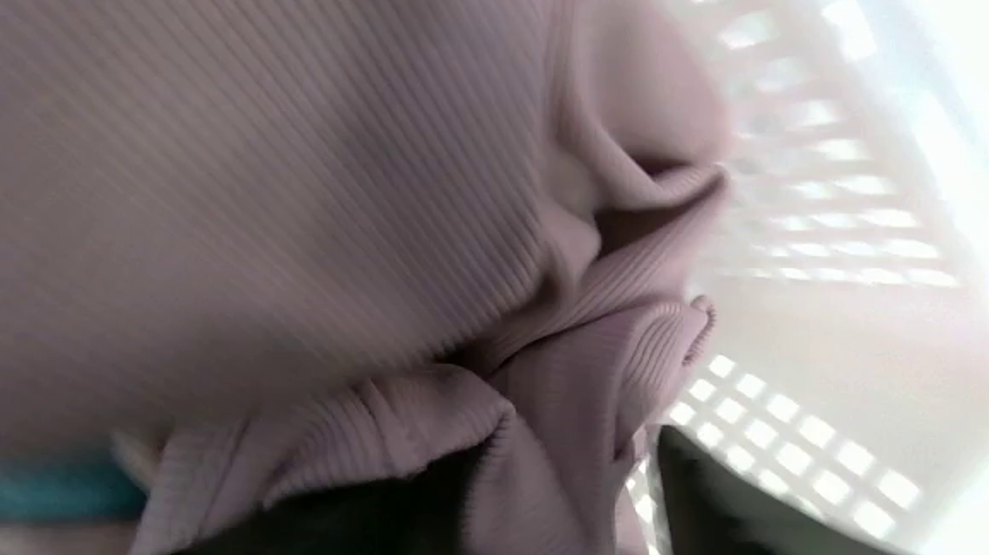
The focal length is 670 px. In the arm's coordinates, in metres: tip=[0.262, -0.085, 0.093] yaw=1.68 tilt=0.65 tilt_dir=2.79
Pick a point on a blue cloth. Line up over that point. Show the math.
Blue cloth: pixel (43, 494)
Spot straight below the gripper: (540, 442)
Offset right in the image ≈ -0.083 m
Offset up in the image ≈ 0.016 m, after correcting for the viewing angle (in raw pixels, the point is below the landing spot)
Image right, in the arm's axes = (cos(yaw), sin(yaw)) = (cos(1.68), sin(1.68)) = (-0.109, 0.994)
Image up, in the arm's axes = (-sin(yaw), cos(yaw)) = (-0.994, -0.109)
Move = offset right × image right + offset up × image up = -0.083 × (-0.109, 0.994) + 0.016 × (-0.994, -0.109) = (-0.007, -0.084) m
Target = tip + move = (0.262, -0.085) + (-0.007, -0.084) = (0.255, -0.169) m
Length of the move = √((-0.007)² + (-0.084)²) = 0.084 m
Already lined up (within 0.02 m)? 0.084 ≥ 0.02, so no
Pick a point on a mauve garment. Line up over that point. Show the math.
Mauve garment: pixel (403, 169)
Spot straight below the gripper: (540, 442)
Offset right in the image ≈ -0.032 m
Offset up in the image ≈ 0.060 m
Image right, in the arm's axes = (cos(yaw), sin(yaw)) = (cos(1.68), sin(1.68)) = (-0.109, 0.994)
Image up, in the arm's axes = (-sin(yaw), cos(yaw)) = (-0.994, -0.109)
Move = offset right × image right + offset up × image up = -0.032 × (-0.109, 0.994) + 0.060 × (-0.994, -0.109) = (-0.056, -0.038) m
Target = tip + move = (0.262, -0.085) + (-0.056, -0.038) = (0.206, -0.123) m
Length of the move = √((-0.056)² + (-0.038)²) = 0.068 m
Already lined up (within 0.02 m)? 0.068 ≥ 0.02, so no
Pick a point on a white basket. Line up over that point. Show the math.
White basket: pixel (890, 320)
Spot straight below the gripper: (540, 442)
Offset right in the image ≈ 0.100 m
Offset up in the image ≈ 0.021 m
Image right, in the arm's axes = (cos(yaw), sin(yaw)) = (cos(1.68), sin(1.68)) = (-0.109, 0.994)
Image up, in the arm's axes = (-sin(yaw), cos(yaw)) = (-0.994, -0.109)
Move = offset right × image right + offset up × image up = 0.100 × (-0.109, 0.994) + 0.021 × (-0.994, -0.109) = (-0.032, 0.097) m
Target = tip + move = (0.262, -0.085) + (-0.032, 0.097) = (0.230, 0.012) m
Length of the move = √((-0.032)² + 0.097²) = 0.102 m
Already lined up (within 0.02 m)? 0.102 ≥ 0.02, so no
